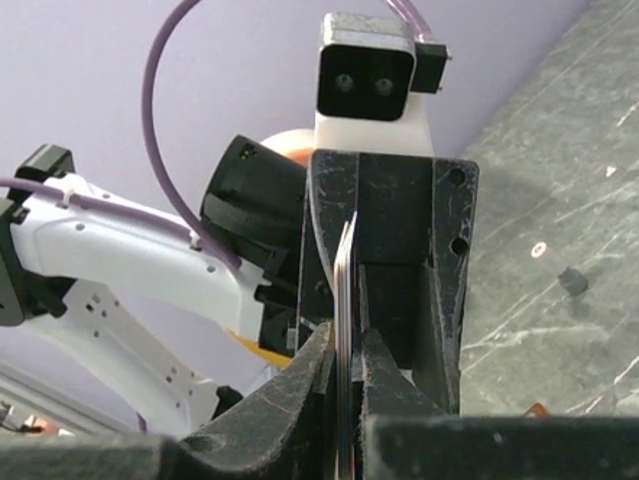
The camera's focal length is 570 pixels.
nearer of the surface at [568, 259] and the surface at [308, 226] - the surface at [308, 226]
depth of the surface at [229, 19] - 76.7 cm
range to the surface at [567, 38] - 78.0 cm
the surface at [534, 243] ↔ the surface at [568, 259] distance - 6.2 cm
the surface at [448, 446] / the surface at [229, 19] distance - 80.3 cm
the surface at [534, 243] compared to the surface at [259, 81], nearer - the surface at [534, 243]
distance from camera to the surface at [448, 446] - 3.2 cm
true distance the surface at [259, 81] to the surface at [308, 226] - 58.4 cm
